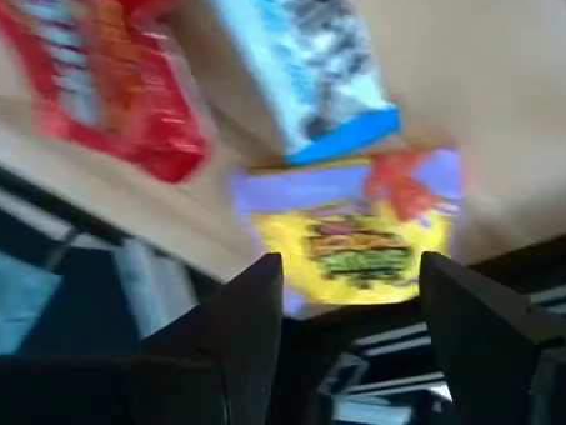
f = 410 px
Please estimate the fingertips' distance from the yellow candy packet located at (351, 214). Measure in inches. -> 1.1 inches
